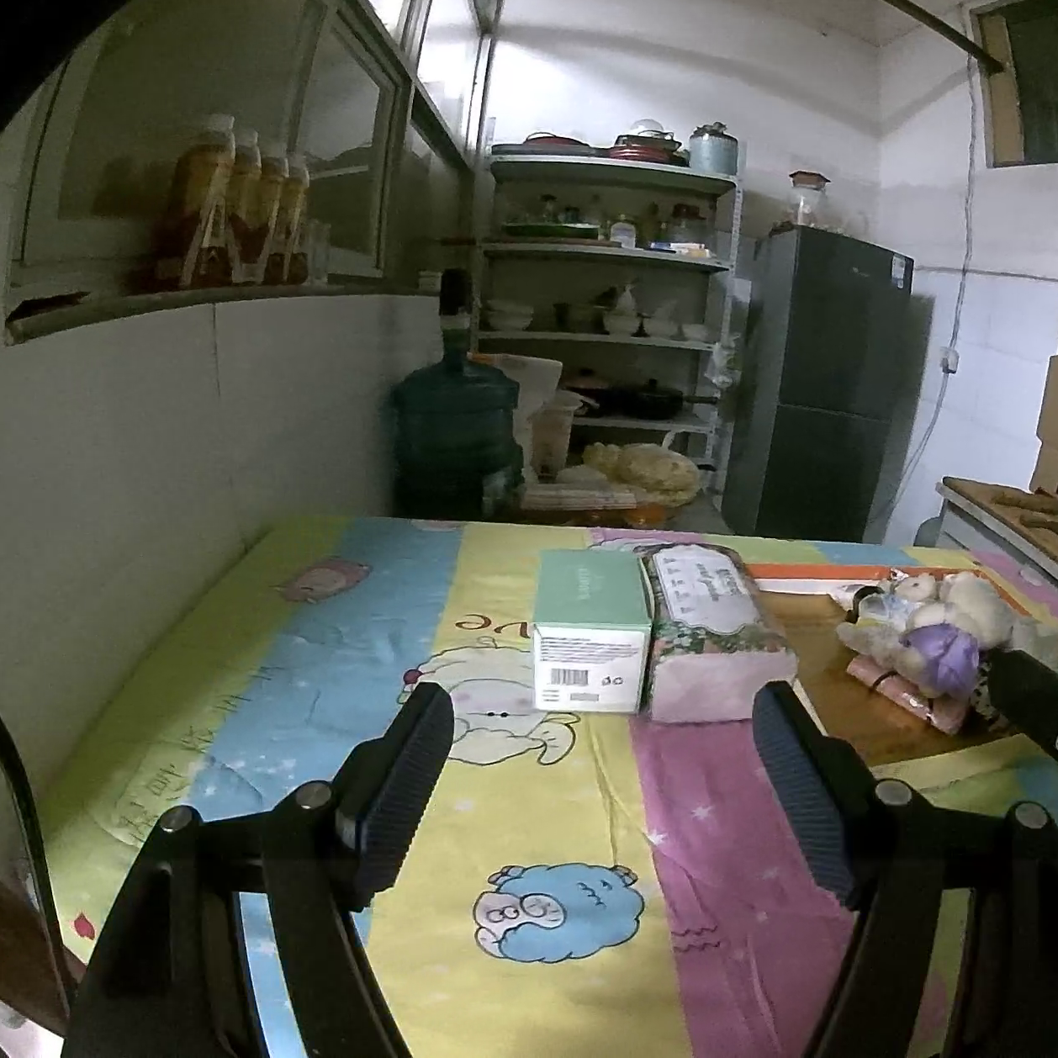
Operator: Would you say the green-topped box at column 594, row 611 is wider than 4cm?
Robot: yes
Operator: Work out how long the green-topped box at column 594, row 611 is. Answer in centimetres. Digits only.
Robot: 10.6
Operator: From this vantage point, how far off is the green-topped box at column 594, row 611 in centimetres? Digits only.
Robot: 28.5
